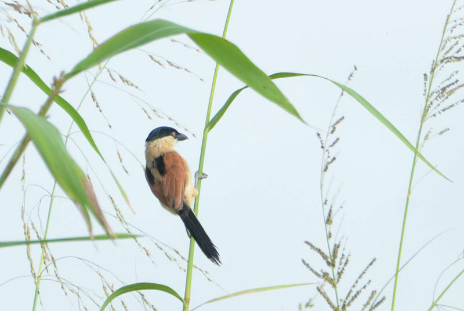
<question>Range to the bird? No need to be exact. Say it as you would aloud.</question>
<answer>nine hundred seventy-one millimetres</answer>
<question>How wide is the bird, for grasping purposes? No need to be exact. Say it as you would aloud.</question>
<answer>fifty-six millimetres</answer>
<question>I'm curious how long the bird is. No need to be exact. Say it as you would aloud.</question>
<answer>one hundred fifty-five millimetres</answer>
